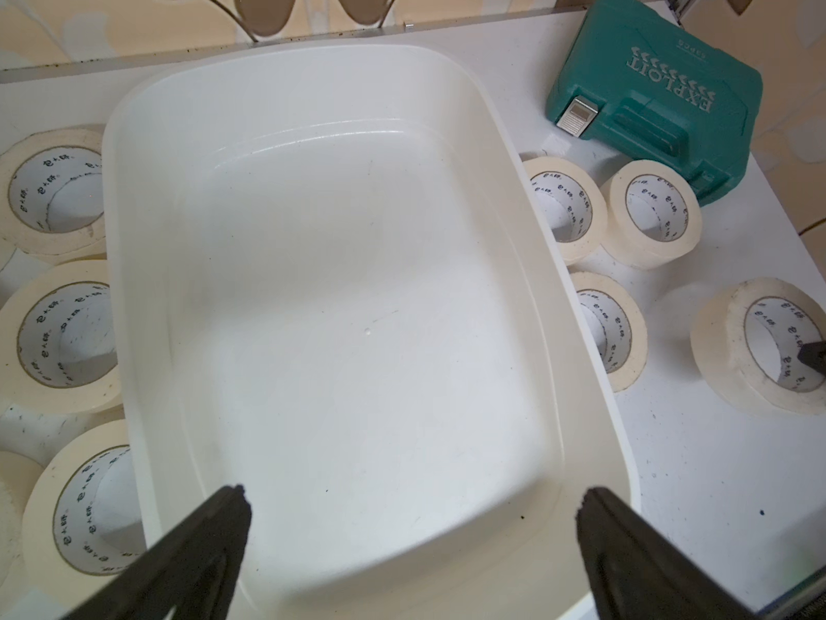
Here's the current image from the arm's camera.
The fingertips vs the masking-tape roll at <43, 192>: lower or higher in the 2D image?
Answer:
Lower.
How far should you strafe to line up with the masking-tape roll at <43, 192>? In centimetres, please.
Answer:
34.3 centimetres left.
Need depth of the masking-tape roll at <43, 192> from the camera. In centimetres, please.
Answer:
About 31.9 centimetres.
